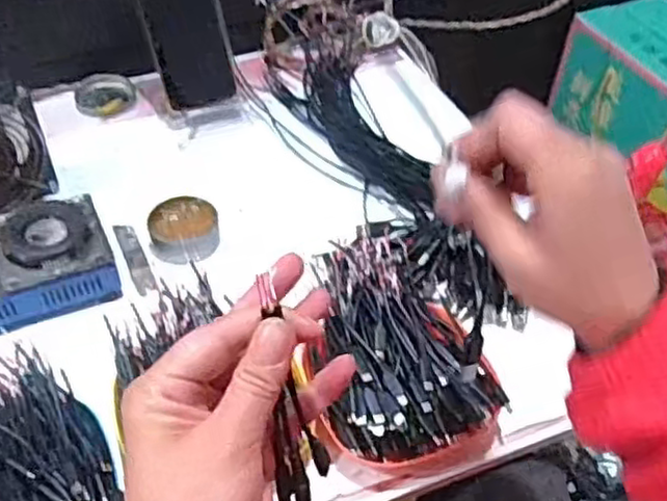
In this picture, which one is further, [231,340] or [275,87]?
[275,87]

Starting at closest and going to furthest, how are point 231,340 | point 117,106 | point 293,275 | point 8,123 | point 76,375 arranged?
point 231,340 → point 293,275 → point 76,375 → point 8,123 → point 117,106

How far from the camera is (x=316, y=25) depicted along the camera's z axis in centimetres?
88.4

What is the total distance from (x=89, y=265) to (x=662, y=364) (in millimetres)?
455

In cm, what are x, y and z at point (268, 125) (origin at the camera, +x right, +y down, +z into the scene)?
(-7.0, -13.2, 81.1)

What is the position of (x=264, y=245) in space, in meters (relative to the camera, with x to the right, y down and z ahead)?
(-0.063, -0.003, 0.676)

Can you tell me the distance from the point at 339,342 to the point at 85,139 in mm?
397

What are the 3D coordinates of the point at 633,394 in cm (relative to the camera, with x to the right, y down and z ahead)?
(13.7, 6.6, 33.4)

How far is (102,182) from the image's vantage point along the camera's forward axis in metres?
0.73

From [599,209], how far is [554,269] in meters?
0.03

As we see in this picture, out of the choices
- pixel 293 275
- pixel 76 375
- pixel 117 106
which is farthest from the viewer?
pixel 117 106

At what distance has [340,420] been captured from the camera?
513 mm

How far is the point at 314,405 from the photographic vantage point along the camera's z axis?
0.34m

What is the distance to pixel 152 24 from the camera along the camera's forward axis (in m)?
0.77

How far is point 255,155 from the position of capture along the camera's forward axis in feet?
2.56

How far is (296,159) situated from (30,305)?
1.006 feet

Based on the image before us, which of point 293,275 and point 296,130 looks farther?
point 296,130

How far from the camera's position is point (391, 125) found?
807mm

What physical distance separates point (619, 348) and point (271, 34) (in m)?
0.65

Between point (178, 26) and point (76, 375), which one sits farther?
point (178, 26)

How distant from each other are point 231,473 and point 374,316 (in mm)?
292

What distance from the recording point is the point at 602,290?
326 mm

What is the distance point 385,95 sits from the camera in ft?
2.75
